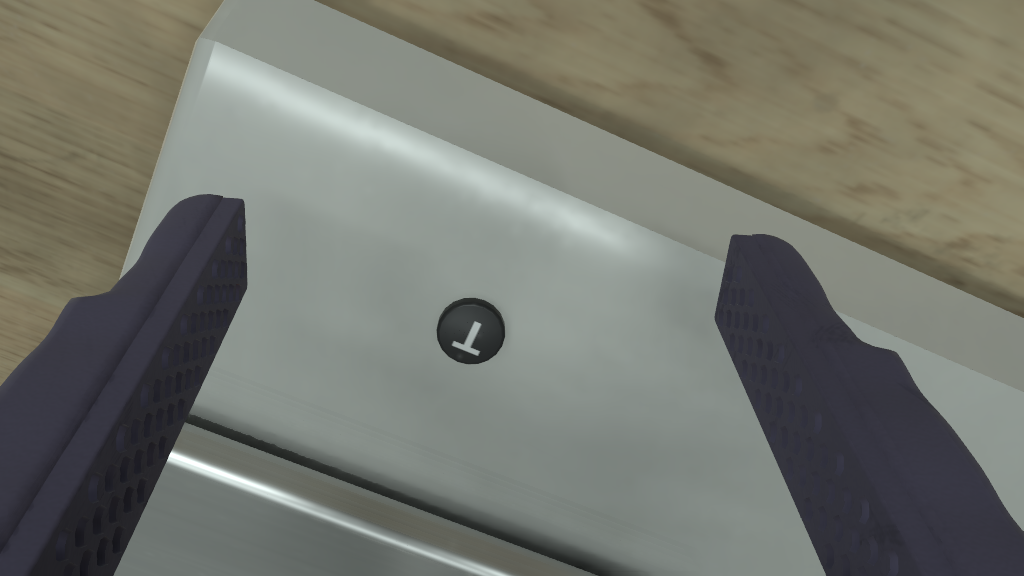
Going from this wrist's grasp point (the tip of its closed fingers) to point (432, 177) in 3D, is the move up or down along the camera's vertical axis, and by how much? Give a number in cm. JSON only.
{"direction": "up", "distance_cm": 2.3}

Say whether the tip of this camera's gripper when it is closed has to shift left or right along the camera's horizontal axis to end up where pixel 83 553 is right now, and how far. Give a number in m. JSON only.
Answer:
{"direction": "left", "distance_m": 0.038}

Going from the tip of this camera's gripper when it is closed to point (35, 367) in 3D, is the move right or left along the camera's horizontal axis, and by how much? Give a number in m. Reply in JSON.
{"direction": "left", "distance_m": 0.050}

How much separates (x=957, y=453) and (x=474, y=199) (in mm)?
153

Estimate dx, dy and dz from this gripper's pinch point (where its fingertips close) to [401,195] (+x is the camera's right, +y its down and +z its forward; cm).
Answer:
(-2.4, -1.8, 7.8)

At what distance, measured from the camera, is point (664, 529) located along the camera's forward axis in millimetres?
283

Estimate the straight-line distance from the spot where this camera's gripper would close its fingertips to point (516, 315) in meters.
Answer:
0.091

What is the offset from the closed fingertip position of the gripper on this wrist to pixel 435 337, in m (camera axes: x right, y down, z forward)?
(-0.016, 0.018, 0.092)

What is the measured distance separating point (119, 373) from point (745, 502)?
0.679 feet

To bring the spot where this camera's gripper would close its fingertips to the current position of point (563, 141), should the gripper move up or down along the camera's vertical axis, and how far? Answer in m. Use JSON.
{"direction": "up", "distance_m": 0.033}

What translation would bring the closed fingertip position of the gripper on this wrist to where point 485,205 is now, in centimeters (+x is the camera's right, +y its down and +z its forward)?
(-0.3, -1.6, 7.9)

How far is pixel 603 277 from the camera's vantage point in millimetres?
254

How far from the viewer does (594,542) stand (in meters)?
0.288

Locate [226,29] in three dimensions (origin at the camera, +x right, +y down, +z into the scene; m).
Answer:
(-0.068, -0.062, 0.235)

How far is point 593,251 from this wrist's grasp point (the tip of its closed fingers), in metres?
0.087

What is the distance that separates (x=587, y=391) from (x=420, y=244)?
0.061 metres

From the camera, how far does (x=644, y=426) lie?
27.0 centimetres

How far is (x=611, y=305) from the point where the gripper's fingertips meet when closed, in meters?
0.094

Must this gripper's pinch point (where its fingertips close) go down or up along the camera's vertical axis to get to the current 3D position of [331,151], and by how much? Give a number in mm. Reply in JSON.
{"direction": "up", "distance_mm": 29}

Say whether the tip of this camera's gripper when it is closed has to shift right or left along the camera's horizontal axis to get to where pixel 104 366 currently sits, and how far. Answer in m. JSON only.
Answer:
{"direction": "left", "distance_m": 0.042}
